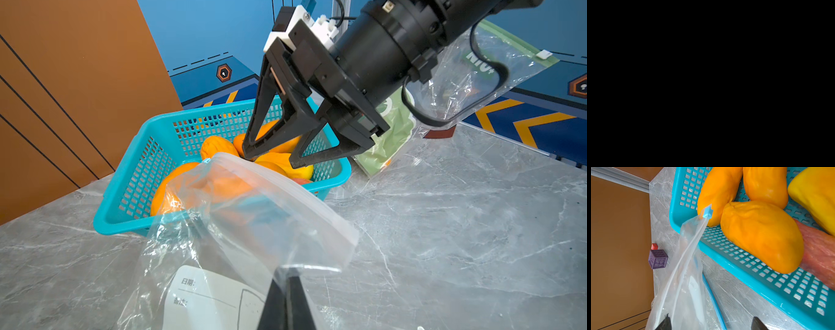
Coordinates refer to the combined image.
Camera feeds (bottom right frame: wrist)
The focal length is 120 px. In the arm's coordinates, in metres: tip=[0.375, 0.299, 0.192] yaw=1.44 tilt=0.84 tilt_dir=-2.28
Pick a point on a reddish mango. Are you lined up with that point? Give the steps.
Reddish mango: at (829, 258)
Going straight down, the gripper lands at: (775, 282)
Error right in the image ≈ 0.069 m
Error up in the image ≈ 0.046 m
Image right, in the arm's axes = (cos(yaw), sin(yaw)) = (cos(1.44), sin(1.44)) = (0.130, 0.991)
Image up, in the arm's axes = (-sin(yaw), cos(yaw)) = (-0.991, 0.130)
Move = error right × image right + error up × image up = 0.069 × (0.130, 0.991) + 0.046 × (-0.991, 0.130) = (-0.037, 0.074) m
New position = tip + move = (0.375, 0.299) + (-0.037, 0.074) = (0.338, 0.373) m
Distance to move = √((-0.037)² + 0.074²) = 0.083 m
Lined up (within 0.02 m)? 0.083 ≥ 0.02, so no
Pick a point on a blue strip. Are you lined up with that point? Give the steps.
Blue strip: at (713, 299)
Going straight down, the gripper lands at: (775, 282)
Error right in the image ≈ -0.152 m
Error up in the image ≈ -0.069 m
Image right, in the arm's axes = (cos(yaw), sin(yaw)) = (cos(1.44), sin(1.44)) = (0.130, 0.991)
Image up, in the arm's axes = (-sin(yaw), cos(yaw)) = (-0.991, 0.130)
Move = error right × image right + error up × image up = -0.152 × (0.130, 0.991) + (-0.069) × (-0.991, 0.130) = (0.049, -0.160) m
New position = tip + move = (0.375, 0.299) + (0.049, -0.160) = (0.424, 0.139) m
Distance to move = √(0.049² + (-0.160)²) = 0.167 m
Lined up (within 0.02 m)? 0.167 ≥ 0.02, so no
